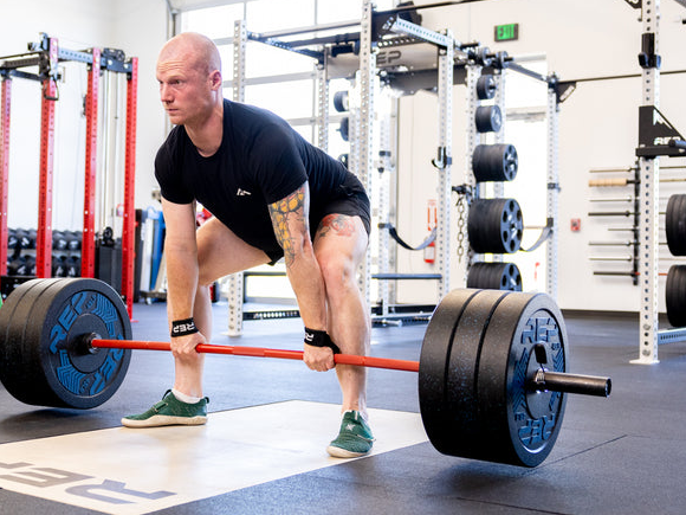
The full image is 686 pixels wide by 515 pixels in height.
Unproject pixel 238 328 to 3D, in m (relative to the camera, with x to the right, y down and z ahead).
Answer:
(-0.67, 0.45, 5.84)

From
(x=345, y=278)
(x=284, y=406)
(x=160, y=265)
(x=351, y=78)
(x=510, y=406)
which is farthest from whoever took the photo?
(x=160, y=265)

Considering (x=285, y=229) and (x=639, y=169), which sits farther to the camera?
(x=639, y=169)

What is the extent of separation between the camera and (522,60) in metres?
9.34

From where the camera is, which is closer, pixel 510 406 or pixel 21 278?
pixel 510 406

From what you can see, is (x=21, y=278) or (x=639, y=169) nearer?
(x=21, y=278)

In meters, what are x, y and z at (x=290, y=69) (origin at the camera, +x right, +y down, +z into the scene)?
(-0.62, -2.20, 10.69)

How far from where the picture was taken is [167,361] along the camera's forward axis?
442 centimetres

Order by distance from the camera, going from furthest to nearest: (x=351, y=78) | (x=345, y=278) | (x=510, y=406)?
1. (x=351, y=78)
2. (x=345, y=278)
3. (x=510, y=406)

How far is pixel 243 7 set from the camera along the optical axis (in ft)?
36.5

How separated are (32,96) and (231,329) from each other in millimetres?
6065

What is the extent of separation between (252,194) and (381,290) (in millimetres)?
5478

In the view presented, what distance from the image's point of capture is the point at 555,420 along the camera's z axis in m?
2.15

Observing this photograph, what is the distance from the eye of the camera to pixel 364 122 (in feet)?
18.2

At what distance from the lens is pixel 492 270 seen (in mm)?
6001

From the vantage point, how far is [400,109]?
9.85 metres

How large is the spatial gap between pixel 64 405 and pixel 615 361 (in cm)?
310

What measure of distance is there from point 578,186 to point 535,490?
7.38 m

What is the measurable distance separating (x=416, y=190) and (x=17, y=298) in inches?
288

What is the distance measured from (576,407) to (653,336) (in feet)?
6.20

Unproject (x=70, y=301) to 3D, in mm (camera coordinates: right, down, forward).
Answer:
(-799, 129, 2650)

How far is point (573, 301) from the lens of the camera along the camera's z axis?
9.04 meters

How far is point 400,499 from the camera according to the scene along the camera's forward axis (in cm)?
184
